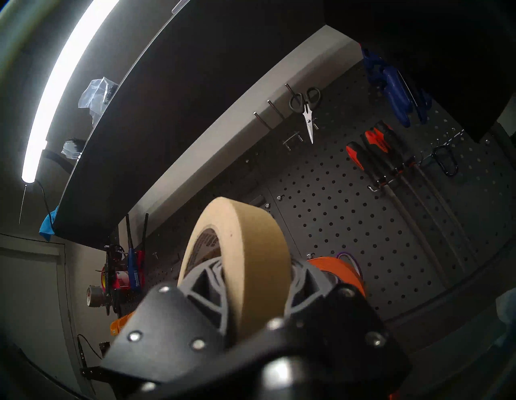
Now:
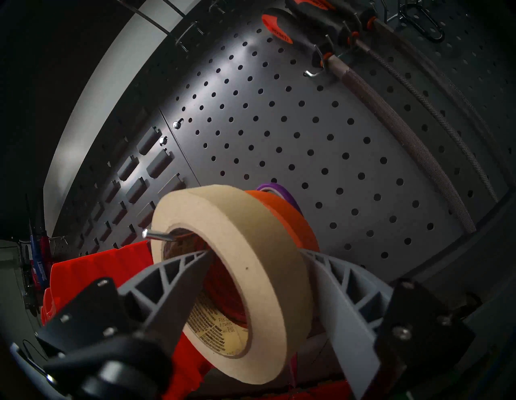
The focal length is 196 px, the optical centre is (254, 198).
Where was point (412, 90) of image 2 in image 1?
[427, 210]
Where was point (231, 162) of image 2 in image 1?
[316, 230]
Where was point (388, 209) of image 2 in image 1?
[407, 271]
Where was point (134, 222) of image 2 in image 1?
hidden
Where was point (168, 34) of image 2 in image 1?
[271, 130]
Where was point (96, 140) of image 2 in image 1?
[206, 189]
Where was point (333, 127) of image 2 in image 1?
[381, 221]
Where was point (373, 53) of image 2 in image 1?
[409, 185]
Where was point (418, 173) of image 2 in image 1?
[425, 253]
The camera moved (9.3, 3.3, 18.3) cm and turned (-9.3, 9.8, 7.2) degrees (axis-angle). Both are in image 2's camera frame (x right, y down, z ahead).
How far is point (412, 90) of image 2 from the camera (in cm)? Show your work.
Match in image 1: (427, 210)
Lens distortion: too large to triangulate
Depth ≈ 14.7 cm
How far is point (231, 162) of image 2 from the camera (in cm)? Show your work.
Match in image 1: (316, 230)
Lens distortion: small
Without the rotation = (316, 230) rotated by (9.3, -9.8, -7.2) degrees = (282, 192)
Disparity in x = 282 − 231 = 51 px
Pixels from centre = 282 − 254 = 28 px
Depth = (focal length × move right − pixels from centre × move ahead) / disparity = (196 × 9.3 − 28 × 18.3) / 51 = (1822.8 − 512.4) / 51 = 1310.4 / 51 = 25.7 cm
